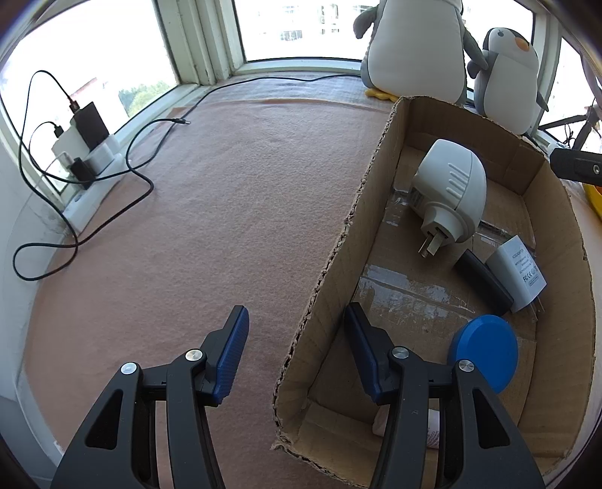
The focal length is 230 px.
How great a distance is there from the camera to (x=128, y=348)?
0.125 m

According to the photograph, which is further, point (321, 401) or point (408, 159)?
point (408, 159)

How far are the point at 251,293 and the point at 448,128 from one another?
9.05 inches

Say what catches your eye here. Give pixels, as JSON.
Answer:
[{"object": "big plush penguin", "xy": [416, 49]}]

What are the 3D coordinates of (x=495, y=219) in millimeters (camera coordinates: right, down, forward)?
(175, -27, 147)

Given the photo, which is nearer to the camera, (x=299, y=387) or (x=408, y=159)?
(x=299, y=387)

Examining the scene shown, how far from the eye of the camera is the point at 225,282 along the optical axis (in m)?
0.147

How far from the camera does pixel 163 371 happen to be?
2.66 inches

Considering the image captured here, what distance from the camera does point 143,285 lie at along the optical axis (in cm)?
15.1

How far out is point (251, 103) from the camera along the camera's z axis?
29.6 cm

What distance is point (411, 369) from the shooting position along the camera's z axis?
6.5cm

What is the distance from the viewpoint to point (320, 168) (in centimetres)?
19.6

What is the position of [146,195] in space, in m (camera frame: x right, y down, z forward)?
(-0.157, -0.058, 0.201)

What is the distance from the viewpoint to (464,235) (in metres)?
0.113

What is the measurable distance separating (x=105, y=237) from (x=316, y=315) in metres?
0.239

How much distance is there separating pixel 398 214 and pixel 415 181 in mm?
39

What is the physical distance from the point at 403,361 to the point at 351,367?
0.153ft

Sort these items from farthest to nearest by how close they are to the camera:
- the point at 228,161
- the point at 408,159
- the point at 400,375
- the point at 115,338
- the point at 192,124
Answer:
the point at 192,124 > the point at 228,161 > the point at 408,159 > the point at 115,338 > the point at 400,375
